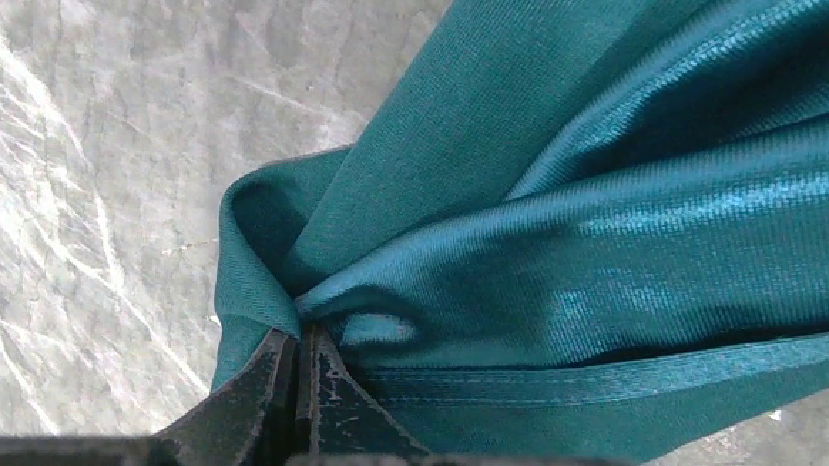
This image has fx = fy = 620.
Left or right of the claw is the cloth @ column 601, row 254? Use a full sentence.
Relative to my fingers, the cloth @ column 601, row 254 is on my right.

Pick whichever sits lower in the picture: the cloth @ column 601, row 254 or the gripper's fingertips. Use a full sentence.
In the picture, the gripper's fingertips appear lower than the cloth @ column 601, row 254.

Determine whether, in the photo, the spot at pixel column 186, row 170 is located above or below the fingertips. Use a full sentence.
In the photo, the spot at pixel column 186, row 170 is above the fingertips.

